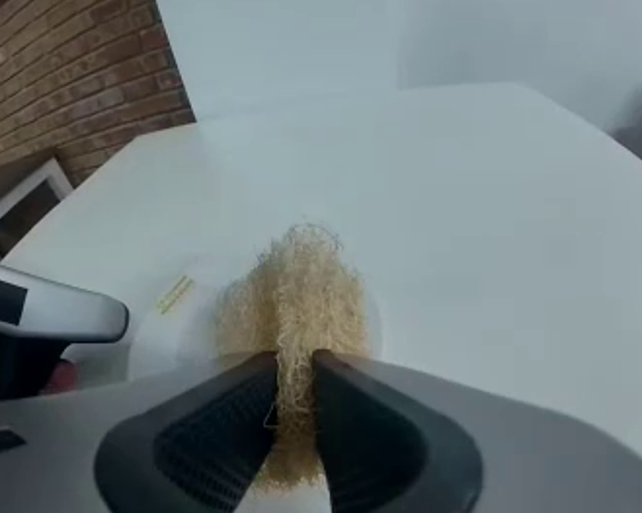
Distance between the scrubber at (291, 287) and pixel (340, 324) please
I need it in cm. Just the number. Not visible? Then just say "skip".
2.4
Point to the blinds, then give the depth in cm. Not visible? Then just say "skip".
skip
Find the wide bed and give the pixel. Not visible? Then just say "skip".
skip
